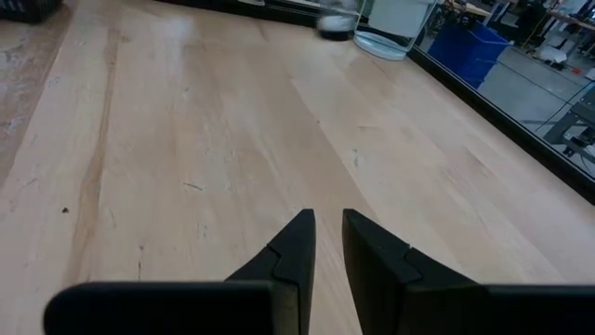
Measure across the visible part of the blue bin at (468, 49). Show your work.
Actual size: about 59.2 cm
Edges: (442, 30), (493, 65)
Apparent size = sqrt((493 - 442)^2 + (65 - 30)^2) = 62 px
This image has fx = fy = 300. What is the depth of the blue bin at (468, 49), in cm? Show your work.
Distance from the camera = focal length * actual size / apparent size = 300 * 59.2 / 62 = 286.5 cm
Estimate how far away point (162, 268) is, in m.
0.16
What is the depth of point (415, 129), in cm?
36.8
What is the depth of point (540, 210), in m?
0.31
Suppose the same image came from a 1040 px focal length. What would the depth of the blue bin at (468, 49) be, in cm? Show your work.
Distance from the camera = focal length * actual size / apparent size = 1040 * 59.2 / 62 = 993.0 cm
